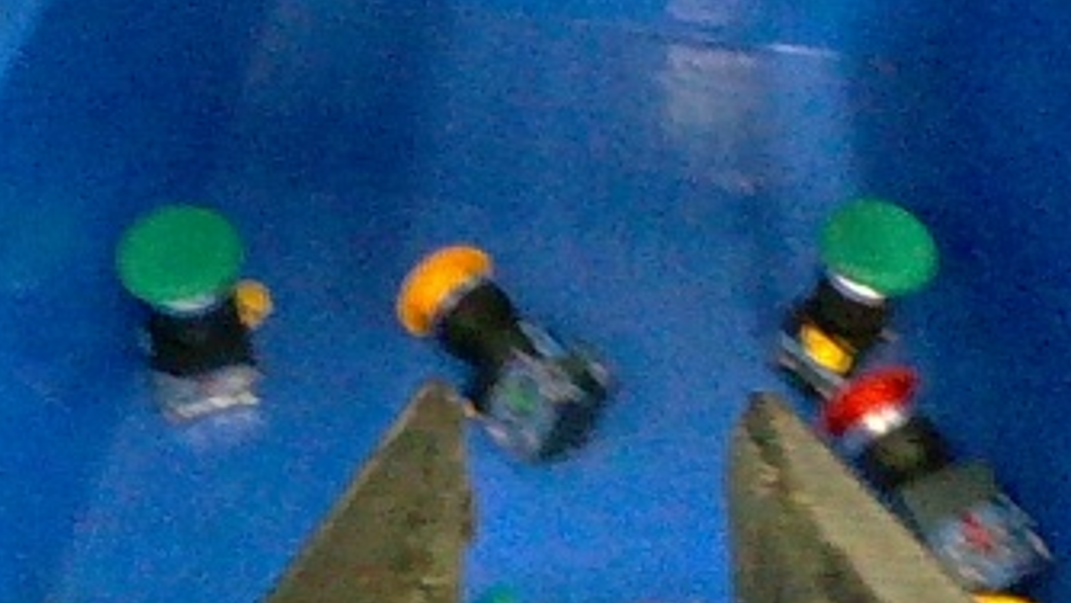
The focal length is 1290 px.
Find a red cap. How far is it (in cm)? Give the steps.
Pixel: (880, 392)
Endpoints: (823, 418), (916, 376)
Size in the image = sqrt((916 - 823)^2 + (418 - 376)^2) = 102 px
Actual size ≈ 3.6 cm
Distance from the camera = focal length * actual size / size in the image = 1290 * 3.6 / 102 = 45.5 cm
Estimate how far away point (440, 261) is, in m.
0.48
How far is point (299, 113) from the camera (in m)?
0.58
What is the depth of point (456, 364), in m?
0.47
